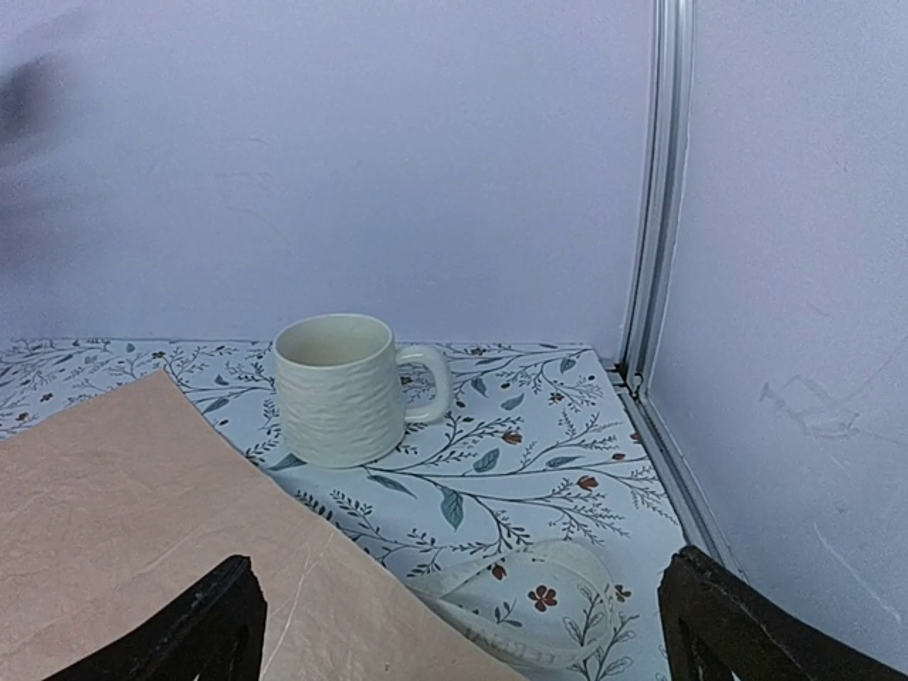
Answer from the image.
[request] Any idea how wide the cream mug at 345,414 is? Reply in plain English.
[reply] Maybe 13 cm.
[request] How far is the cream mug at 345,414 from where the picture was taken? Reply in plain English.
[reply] Approximately 32 cm.
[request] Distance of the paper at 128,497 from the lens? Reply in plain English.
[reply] That's 29 cm.
